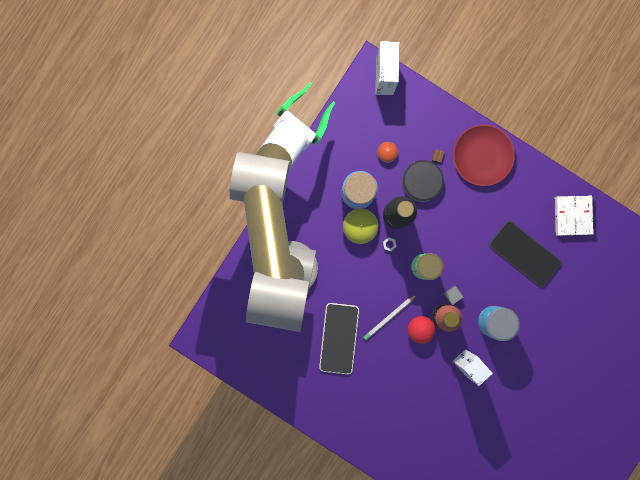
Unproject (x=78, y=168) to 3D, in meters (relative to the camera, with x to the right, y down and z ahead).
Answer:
(-0.666, -0.197, 3.003)

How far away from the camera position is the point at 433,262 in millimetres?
2144

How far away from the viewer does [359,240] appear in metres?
2.225

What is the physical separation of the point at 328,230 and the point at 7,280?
1.140 m

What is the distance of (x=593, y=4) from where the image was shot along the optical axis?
3013 millimetres

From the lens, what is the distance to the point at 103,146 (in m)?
3.005

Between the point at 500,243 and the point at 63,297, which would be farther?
the point at 63,297

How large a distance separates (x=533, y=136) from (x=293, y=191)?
3.234 ft

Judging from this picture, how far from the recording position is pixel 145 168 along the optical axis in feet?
9.853

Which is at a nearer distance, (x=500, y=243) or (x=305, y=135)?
(x=305, y=135)

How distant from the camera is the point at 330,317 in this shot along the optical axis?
2267mm

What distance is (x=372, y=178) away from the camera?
7.040 ft

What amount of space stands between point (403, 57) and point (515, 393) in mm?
1122

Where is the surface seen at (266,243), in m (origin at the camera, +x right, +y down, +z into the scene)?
(-0.091, 0.006, 1.855)

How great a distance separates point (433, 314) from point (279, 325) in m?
0.520

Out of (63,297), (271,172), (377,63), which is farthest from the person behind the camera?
(63,297)

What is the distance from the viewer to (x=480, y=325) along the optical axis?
224.1cm
